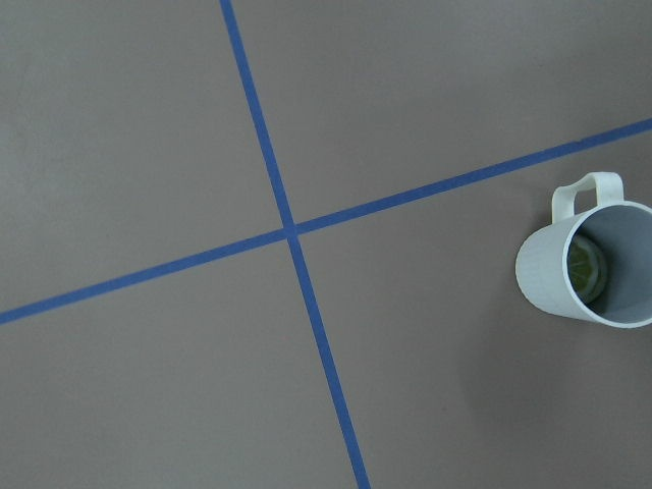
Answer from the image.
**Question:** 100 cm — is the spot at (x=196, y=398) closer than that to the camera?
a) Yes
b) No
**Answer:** a

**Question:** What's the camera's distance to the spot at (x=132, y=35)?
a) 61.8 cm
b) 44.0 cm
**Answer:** b

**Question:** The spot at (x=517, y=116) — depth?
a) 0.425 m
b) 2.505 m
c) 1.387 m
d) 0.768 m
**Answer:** a

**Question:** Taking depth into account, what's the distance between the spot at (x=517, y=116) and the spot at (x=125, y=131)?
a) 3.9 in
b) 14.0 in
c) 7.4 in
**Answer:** b

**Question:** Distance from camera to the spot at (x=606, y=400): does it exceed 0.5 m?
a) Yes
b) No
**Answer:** b

